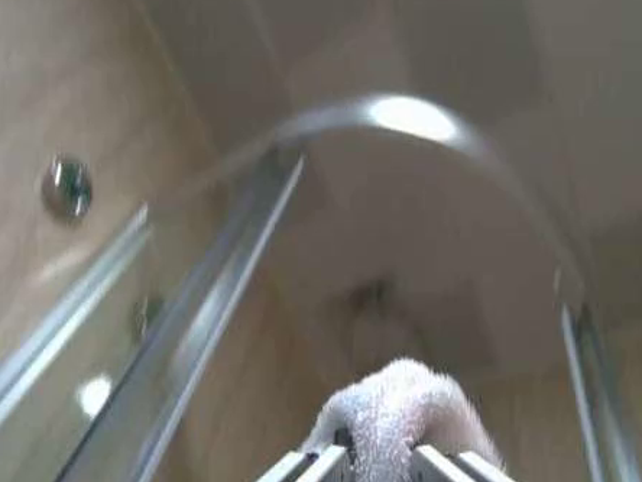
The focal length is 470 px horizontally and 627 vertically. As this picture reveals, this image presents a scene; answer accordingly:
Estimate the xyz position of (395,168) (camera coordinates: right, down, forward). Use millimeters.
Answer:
(196, -139, 1254)

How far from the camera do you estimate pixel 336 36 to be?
118.5 cm

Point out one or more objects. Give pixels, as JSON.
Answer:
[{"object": "towel", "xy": [396, 397]}]

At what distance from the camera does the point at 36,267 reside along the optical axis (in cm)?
87.2

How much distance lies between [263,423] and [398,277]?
1.623 feet

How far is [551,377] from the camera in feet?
4.48

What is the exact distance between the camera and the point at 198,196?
1.01 meters

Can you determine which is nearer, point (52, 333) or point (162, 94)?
point (52, 333)

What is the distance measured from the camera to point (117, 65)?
3.842ft

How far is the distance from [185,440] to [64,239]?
15.99 inches

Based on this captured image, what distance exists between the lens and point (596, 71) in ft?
3.53

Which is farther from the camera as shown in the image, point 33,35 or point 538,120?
point 538,120

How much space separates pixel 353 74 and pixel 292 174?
459mm

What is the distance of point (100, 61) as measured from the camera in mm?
1131

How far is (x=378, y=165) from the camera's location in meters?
1.26

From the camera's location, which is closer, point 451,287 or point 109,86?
point 109,86

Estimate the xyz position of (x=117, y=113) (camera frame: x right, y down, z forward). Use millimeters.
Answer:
(-462, -214, 1132)

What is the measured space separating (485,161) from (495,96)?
0.41 meters
